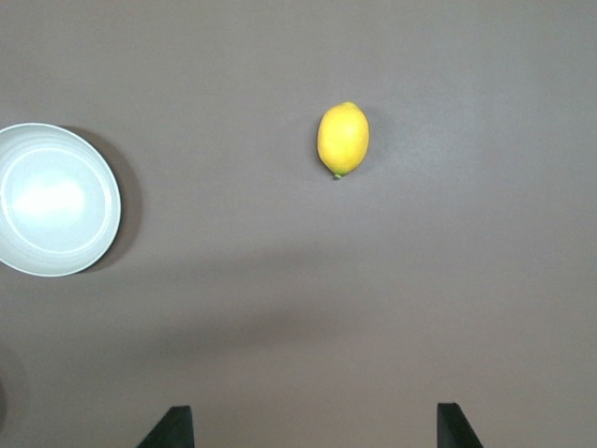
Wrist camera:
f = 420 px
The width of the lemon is 63 millimetres.
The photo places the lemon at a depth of 501 millimetres.
